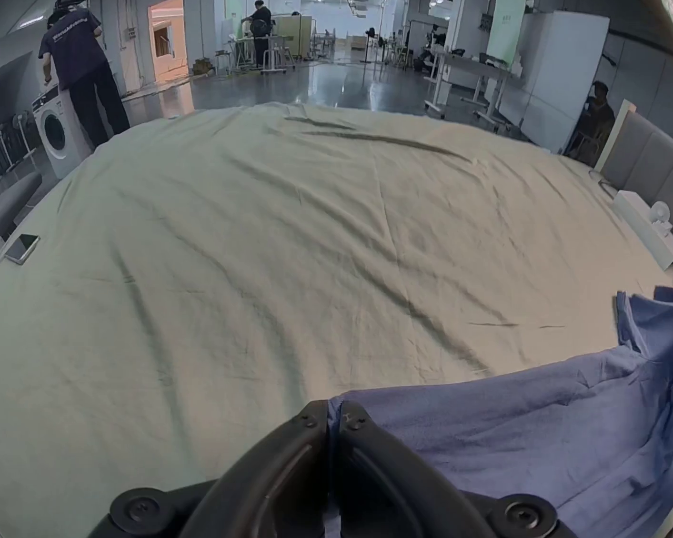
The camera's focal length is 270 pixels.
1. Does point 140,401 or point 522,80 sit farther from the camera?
Point 522,80
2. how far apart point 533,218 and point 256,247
Around 47.4 centimeters
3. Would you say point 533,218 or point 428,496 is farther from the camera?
Point 533,218
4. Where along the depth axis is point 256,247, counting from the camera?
Around 31.0 centimeters
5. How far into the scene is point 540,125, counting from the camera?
Around 225.3 centimeters
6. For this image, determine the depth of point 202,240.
Around 31.4 centimeters
